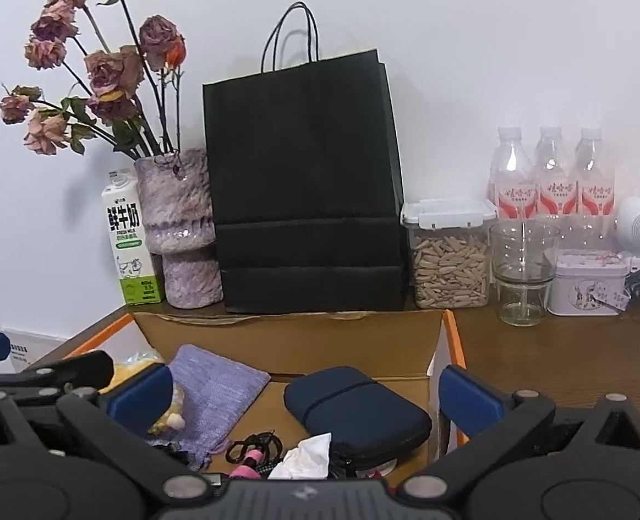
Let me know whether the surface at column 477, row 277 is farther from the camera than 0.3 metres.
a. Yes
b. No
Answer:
a
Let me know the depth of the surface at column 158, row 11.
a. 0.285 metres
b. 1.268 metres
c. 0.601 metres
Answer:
c
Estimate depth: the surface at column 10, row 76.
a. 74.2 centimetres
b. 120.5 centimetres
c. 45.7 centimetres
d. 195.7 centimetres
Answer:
a
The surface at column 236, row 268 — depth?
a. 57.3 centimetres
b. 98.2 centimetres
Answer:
a
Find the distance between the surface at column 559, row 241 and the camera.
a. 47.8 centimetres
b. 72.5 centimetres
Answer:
a
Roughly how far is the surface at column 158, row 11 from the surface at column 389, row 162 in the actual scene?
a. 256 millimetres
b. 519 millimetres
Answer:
b
